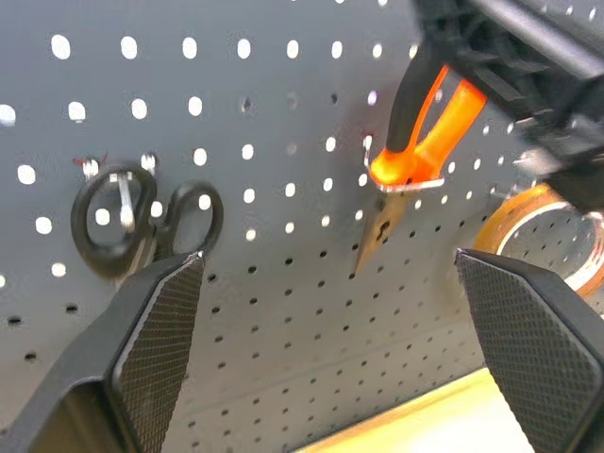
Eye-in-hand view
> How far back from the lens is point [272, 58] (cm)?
16.6
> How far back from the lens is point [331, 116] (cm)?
19.0
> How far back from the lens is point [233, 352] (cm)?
24.1
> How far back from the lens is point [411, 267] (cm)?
27.4
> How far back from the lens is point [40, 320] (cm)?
17.7
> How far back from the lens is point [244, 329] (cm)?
23.5
